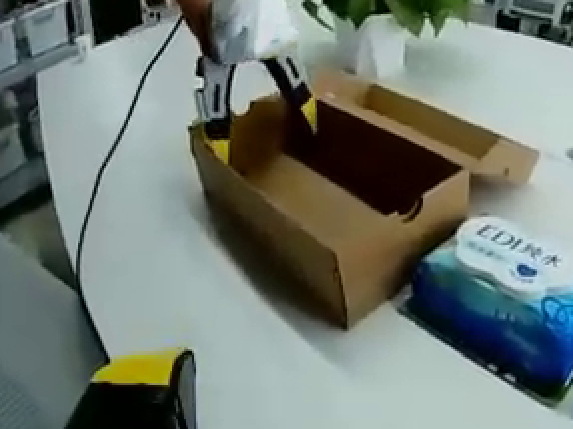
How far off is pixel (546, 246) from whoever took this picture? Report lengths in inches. About 11 inches from the camera.
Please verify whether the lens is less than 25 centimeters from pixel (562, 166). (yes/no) no
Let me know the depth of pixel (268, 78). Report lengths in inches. Pixel (268, 78) sits about 33 inches away.
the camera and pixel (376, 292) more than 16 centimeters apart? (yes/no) yes
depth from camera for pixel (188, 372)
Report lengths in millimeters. The depth is 115 millimeters.
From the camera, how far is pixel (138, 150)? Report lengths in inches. Depth: 26 inches.
